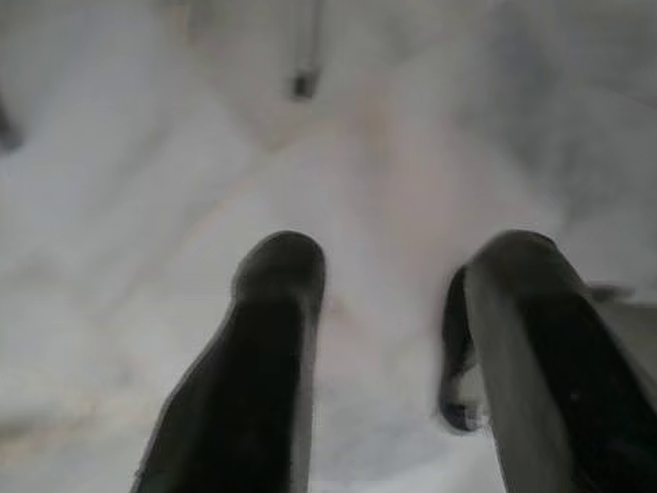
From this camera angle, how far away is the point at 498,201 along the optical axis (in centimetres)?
59.3

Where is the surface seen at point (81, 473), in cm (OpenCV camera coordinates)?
(-26.9, 24.7, 61.5)

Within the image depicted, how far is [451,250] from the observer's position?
0.596 meters

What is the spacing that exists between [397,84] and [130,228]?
12.93 inches

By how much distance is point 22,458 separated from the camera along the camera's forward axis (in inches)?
24.24

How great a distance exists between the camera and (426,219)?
1.953 feet

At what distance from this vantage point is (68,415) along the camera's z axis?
61.3cm

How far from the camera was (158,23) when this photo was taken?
600 millimetres

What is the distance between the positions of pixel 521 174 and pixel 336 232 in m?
0.213

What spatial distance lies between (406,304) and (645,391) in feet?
1.777

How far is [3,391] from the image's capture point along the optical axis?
2.015 feet

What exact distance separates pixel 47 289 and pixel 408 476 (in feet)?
1.455

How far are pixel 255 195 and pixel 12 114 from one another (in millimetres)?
273

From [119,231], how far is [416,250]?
1.058ft

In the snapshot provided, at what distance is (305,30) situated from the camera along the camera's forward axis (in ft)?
1.921

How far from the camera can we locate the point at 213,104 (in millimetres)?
597

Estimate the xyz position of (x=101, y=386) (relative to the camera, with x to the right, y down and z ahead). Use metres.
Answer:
(-0.246, 0.153, 0.612)

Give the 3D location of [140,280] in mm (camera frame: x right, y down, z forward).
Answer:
(-203, 36, 608)
